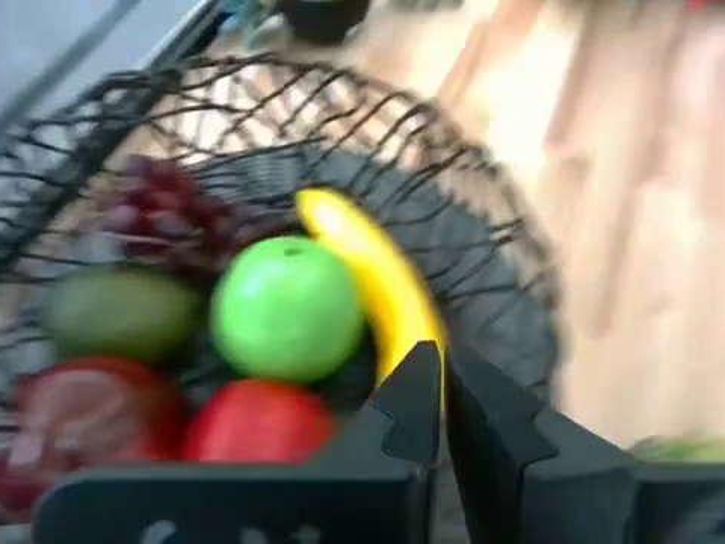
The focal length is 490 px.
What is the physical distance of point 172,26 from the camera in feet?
1.560

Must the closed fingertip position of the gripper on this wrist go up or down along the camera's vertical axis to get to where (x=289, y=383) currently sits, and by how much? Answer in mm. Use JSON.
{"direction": "down", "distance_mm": 38}

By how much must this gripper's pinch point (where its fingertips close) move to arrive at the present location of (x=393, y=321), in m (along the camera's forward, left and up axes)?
(0.168, 0.000, -0.007)

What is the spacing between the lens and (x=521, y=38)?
472 mm

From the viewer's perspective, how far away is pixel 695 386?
314mm

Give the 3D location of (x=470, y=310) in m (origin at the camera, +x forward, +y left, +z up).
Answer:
(0.305, -0.069, -0.024)

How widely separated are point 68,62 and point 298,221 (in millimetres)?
294

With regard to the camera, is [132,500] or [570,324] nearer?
[132,500]

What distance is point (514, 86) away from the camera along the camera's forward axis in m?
0.443

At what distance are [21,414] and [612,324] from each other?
34.7 cm

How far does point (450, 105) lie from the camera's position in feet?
1.422

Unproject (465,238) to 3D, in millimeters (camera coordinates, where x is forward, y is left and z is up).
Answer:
(334, -72, 23)

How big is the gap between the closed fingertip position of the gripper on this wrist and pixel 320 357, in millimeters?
157

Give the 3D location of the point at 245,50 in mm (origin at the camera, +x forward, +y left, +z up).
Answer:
(467, 109, 207)

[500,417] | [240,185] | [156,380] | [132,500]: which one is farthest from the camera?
[240,185]

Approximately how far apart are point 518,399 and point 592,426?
0.899 feet

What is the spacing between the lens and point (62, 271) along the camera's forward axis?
12.66 inches

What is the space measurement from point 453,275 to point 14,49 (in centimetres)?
44.9

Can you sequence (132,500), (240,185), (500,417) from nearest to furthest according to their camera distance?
(132,500)
(500,417)
(240,185)

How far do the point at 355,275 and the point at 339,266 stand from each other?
15 millimetres

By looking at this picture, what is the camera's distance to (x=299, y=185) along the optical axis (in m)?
0.353

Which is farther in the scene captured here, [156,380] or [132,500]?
[156,380]

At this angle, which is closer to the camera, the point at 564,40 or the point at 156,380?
the point at 156,380

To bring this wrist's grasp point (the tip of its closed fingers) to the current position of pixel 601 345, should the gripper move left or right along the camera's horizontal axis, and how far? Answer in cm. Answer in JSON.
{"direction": "right", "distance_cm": 14.9}

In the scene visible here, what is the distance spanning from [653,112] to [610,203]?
11.8cm

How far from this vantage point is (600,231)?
37.0cm

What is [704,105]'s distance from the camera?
1.412 ft
